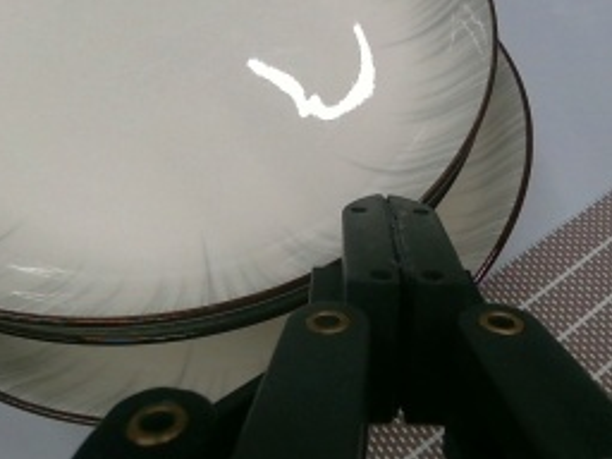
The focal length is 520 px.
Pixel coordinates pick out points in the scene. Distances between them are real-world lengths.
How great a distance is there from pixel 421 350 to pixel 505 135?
107 mm

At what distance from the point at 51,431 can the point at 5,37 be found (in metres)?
0.160

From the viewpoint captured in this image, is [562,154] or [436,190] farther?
[562,154]

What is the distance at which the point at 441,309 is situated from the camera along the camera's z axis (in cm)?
7.6

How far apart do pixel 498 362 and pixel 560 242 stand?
10.9 centimetres

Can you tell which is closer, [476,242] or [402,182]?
[476,242]

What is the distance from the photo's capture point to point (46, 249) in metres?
0.162

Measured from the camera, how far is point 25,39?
20.7 centimetres

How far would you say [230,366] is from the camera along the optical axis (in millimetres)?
126

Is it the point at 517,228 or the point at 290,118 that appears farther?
the point at 290,118

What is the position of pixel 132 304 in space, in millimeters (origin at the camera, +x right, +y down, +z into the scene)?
(-47, 20, 144)

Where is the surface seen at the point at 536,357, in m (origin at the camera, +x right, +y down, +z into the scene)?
(0.029, 0.016, 0.062)

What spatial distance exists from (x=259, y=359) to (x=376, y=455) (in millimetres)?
37

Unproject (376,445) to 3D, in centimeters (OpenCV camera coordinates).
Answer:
(1.7, 5.3, 12.6)

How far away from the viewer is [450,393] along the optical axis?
7.4 centimetres

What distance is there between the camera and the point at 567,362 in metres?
0.061

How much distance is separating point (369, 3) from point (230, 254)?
0.117 m

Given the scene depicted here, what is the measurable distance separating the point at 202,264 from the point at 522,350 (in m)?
0.110

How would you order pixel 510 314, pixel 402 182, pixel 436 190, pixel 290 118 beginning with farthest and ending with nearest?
1. pixel 290 118
2. pixel 402 182
3. pixel 436 190
4. pixel 510 314

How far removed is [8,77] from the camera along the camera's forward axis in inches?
7.80

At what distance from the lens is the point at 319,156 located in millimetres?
176

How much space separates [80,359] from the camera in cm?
12.4

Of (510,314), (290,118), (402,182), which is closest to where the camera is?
(510,314)
